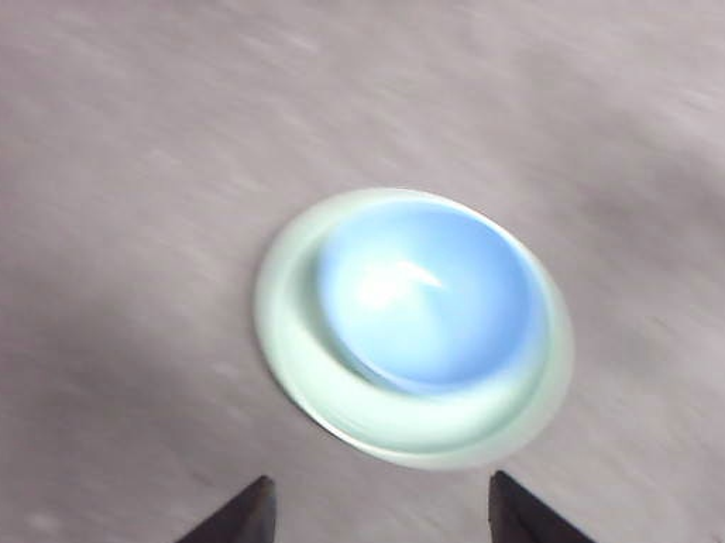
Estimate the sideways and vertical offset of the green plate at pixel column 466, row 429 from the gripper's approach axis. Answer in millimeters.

right by 52 mm, then down by 130 mm

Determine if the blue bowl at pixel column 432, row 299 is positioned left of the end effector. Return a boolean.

false

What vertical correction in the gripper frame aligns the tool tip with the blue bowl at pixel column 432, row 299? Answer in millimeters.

down by 60 mm

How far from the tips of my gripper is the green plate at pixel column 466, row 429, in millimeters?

299 mm

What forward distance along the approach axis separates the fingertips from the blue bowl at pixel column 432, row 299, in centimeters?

32.7 cm

